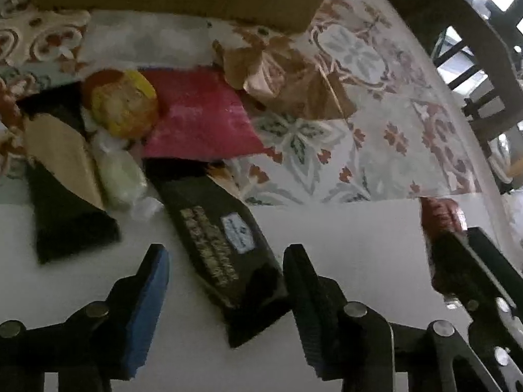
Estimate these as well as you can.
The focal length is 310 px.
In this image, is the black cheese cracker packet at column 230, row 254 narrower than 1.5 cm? Nope.
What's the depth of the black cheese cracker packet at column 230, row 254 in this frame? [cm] 12.9
